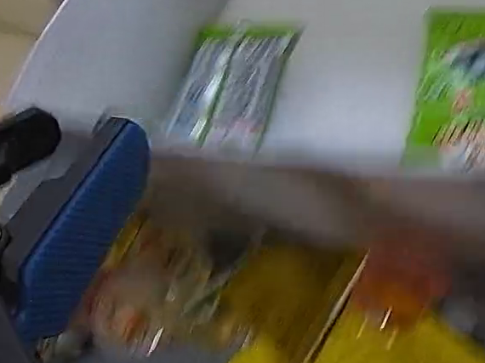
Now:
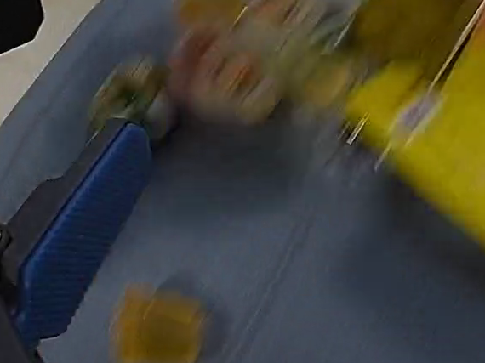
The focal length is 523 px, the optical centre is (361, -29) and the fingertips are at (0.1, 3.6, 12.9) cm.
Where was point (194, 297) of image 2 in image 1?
out of view
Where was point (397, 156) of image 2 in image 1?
out of view
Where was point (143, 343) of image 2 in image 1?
out of view
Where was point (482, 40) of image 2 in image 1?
[352, 319]
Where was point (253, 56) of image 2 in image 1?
[139, 307]
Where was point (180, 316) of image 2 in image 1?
out of view
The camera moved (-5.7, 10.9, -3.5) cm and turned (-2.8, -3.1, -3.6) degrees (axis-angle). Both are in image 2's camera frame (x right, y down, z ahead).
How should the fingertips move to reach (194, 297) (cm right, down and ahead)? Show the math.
Match in image 1: out of view, so can't triangulate
Depth: about 19.5 cm
Right of the camera: about -7.6 cm
Down from the camera: about 14.8 cm
Offset = (right, down, depth) - fingertips = (-7.6, 14.8, 19.5) - (0.1, 3.6, 12.9) = (-7.7, 11.2, 6.6) cm
Between the fingers? no
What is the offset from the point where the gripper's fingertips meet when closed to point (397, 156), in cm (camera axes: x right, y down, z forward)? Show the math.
Match in image 1: out of view, so can't triangulate
Depth: about 20.4 cm
Right of the camera: about 1.5 cm
Down from the camera: about 7.6 cm
Offset = (right, down, depth) - fingertips = (1.5, 7.6, 20.4) - (0.1, 3.6, 12.9) = (1.4, 4.0, 7.5) cm
Between the fingers? no
